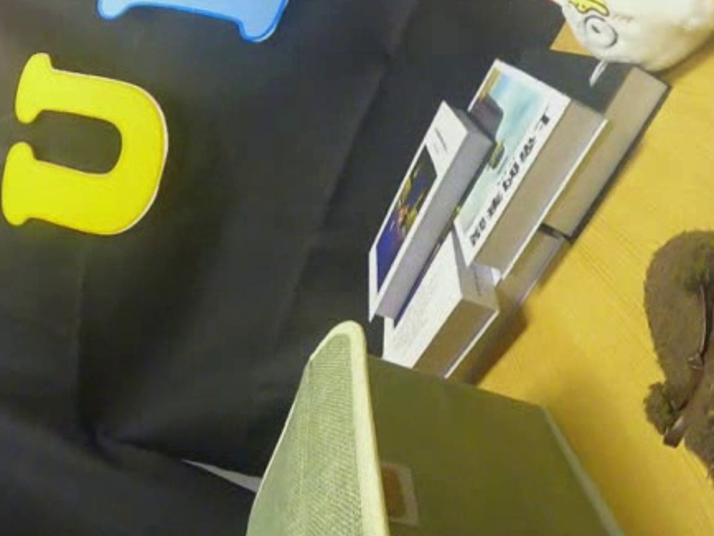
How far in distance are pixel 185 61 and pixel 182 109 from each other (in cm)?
8.6

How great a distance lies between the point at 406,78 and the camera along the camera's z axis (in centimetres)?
72.5

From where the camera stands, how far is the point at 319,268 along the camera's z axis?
33.99 inches

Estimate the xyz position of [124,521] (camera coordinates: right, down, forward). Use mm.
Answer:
(-456, 522, 849)

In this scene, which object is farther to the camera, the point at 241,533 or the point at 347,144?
the point at 241,533

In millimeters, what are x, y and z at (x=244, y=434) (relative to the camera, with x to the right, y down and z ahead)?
(-233, 378, 1032)

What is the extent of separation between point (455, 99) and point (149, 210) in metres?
0.506

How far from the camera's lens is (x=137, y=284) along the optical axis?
0.898m

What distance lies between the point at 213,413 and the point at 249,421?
76 millimetres

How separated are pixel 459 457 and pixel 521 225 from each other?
23.0cm

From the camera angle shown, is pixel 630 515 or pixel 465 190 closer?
pixel 630 515

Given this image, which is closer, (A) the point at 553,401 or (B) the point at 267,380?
(A) the point at 553,401

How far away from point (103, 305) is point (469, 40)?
78.5 cm

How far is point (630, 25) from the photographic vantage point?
12.48 inches

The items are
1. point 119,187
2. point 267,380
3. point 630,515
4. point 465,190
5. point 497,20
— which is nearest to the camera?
point 630,515

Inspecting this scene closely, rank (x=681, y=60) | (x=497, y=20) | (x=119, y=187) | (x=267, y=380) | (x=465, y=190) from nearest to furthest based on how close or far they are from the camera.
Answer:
(x=681, y=60), (x=465, y=190), (x=497, y=20), (x=119, y=187), (x=267, y=380)

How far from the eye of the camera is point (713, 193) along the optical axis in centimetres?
27.6

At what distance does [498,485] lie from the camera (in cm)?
23.7

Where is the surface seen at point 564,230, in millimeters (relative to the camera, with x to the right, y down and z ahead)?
(164, -40, 412)

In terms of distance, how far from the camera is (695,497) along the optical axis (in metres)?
0.200

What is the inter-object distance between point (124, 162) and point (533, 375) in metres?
0.715

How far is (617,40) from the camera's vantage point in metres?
0.340

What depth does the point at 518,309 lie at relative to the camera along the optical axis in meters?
0.456
